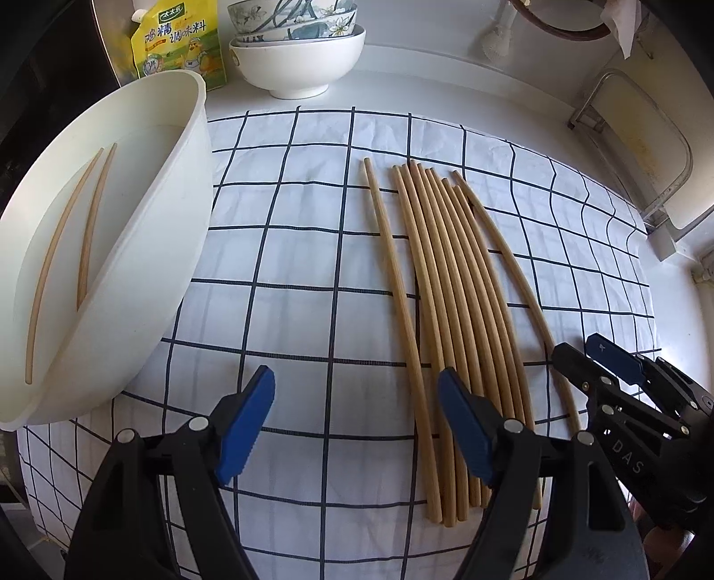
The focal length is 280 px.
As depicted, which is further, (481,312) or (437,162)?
(437,162)

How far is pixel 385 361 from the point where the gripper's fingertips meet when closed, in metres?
0.018

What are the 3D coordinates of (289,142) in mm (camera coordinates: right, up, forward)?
(-53, 123, 185)

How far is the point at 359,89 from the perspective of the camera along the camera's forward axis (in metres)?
0.242

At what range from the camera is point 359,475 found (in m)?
0.117

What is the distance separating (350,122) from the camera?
0.618 feet

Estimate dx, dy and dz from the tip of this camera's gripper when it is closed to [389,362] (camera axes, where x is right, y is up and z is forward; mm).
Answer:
(17, 2, 9)

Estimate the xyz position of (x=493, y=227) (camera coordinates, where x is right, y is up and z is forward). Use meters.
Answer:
(0.098, 0.051, 0.175)

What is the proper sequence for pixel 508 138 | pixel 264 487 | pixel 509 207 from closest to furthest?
pixel 264 487 → pixel 509 207 → pixel 508 138

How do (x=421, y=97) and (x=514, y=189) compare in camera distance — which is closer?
(x=514, y=189)

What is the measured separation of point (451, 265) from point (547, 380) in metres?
0.102

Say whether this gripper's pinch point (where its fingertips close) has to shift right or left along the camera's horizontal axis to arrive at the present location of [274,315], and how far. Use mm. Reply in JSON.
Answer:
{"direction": "left", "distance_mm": 44}

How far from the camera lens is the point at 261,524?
4.00 inches

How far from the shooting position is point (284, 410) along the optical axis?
126 millimetres

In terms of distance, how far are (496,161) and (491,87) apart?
0.720 feet

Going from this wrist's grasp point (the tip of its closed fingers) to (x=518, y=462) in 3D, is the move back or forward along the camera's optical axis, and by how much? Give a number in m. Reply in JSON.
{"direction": "back", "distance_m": 0.075}

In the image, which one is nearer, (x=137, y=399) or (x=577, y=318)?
(x=137, y=399)

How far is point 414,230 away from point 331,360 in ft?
0.304

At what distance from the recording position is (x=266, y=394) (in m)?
0.105

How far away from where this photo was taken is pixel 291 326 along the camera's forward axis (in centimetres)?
14.2

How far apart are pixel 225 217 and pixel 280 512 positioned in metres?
0.182

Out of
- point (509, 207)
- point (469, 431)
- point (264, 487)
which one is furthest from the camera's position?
point (509, 207)

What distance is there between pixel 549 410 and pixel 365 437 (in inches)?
4.77

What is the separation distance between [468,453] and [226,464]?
78 millimetres

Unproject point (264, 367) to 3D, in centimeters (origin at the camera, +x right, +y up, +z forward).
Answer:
(-4.0, -2.9, 11.1)

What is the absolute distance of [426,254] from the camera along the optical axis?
0.526 ft

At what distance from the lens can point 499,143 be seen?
7.28 inches
